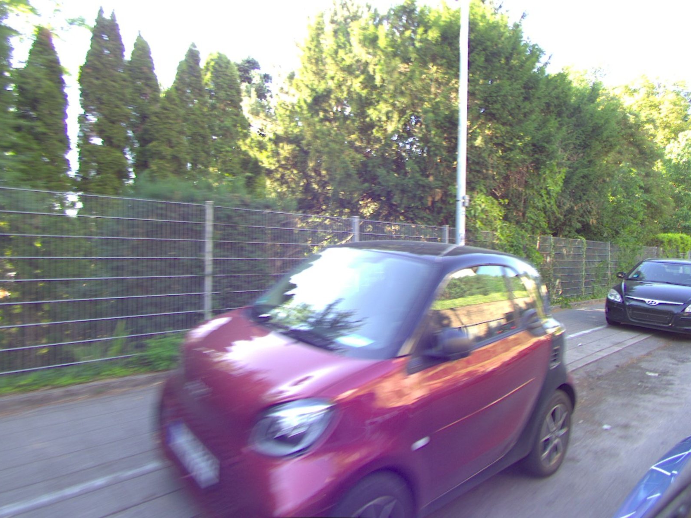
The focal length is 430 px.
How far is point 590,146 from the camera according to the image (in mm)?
12437

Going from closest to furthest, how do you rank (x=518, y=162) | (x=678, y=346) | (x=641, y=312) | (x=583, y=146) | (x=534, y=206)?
(x=678, y=346) → (x=641, y=312) → (x=518, y=162) → (x=534, y=206) → (x=583, y=146)

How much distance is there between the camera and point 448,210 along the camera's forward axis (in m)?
9.61

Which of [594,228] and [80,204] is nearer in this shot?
[80,204]

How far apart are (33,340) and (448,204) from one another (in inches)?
325

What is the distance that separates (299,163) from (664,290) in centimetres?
784

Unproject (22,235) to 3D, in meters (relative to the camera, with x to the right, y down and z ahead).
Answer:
(-5.51, -0.39, 7.01)

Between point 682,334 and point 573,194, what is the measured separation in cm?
574

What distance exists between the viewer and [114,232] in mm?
4797

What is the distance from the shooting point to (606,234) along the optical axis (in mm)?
15335

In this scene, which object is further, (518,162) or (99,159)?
(518,162)

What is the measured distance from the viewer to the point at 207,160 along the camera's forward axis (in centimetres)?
988

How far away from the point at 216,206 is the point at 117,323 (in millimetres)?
1890

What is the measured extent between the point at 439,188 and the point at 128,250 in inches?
230

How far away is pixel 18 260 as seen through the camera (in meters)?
6.97

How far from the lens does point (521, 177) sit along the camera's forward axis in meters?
11.1

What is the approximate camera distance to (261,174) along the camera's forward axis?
35.3ft

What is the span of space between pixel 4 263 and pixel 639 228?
71.6ft

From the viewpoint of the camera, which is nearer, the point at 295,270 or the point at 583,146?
the point at 295,270

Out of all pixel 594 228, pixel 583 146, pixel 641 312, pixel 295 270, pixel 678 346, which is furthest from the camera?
pixel 594 228

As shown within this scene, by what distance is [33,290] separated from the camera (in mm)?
7988

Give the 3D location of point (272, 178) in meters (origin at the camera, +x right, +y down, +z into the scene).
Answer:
(-2.10, -2.23, 12.17)

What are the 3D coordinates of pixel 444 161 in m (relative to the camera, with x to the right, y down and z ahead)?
(1.95, -1.86, 8.59)
